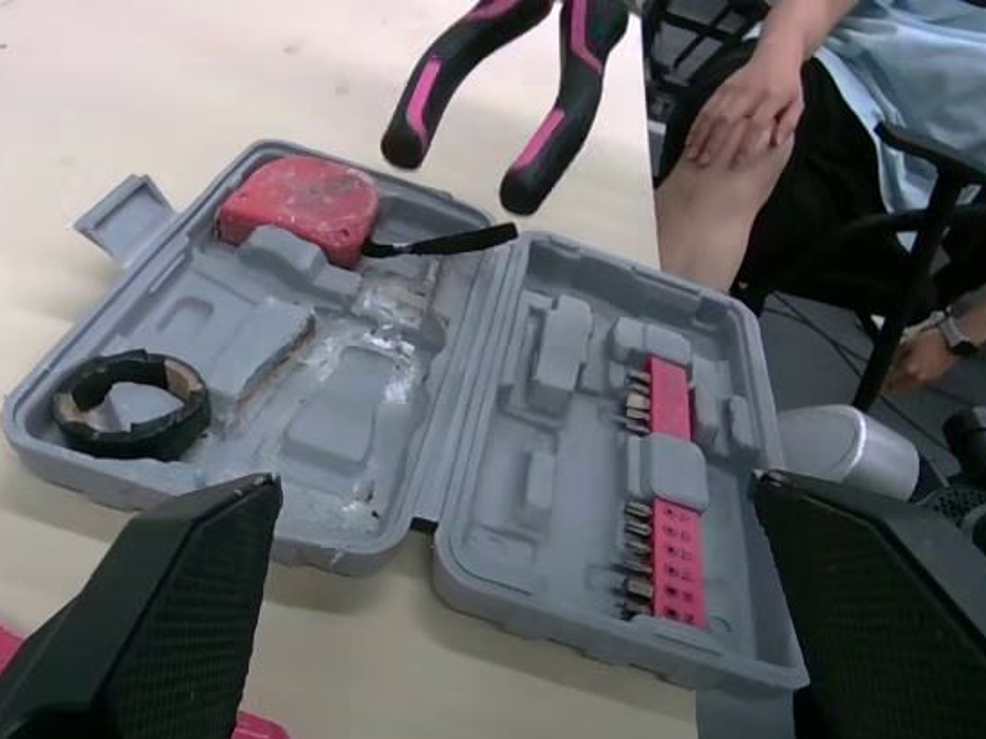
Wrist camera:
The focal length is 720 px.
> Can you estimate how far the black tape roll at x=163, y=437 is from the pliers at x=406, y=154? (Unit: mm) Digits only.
118
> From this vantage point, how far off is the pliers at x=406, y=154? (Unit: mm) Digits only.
234
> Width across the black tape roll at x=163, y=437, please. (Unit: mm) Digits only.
44
